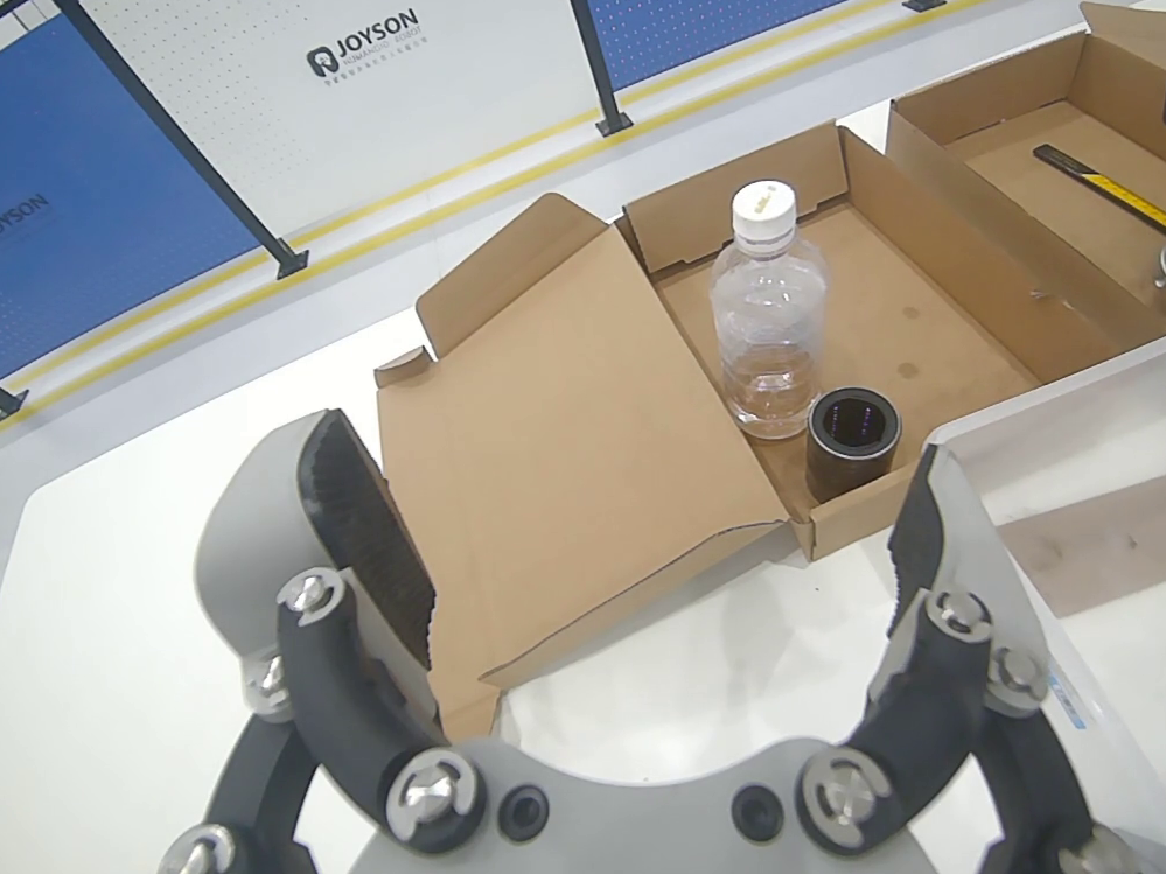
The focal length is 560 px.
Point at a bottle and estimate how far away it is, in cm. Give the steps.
Pixel: (768, 289)
Endpoints: (713, 305), (823, 315)
Size in pixels = √((823 - 713)² + (315 - 305)²) = 110 px
Physical size ≈ 6.1 cm
Distance = focal length · physical size / size in pixels = 560 · 6.1 / 110 = 31.1 cm
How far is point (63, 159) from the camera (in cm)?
178.2
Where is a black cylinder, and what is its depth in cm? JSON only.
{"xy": [851, 426], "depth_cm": 33.8}
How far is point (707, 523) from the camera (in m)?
0.316
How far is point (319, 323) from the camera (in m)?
2.008
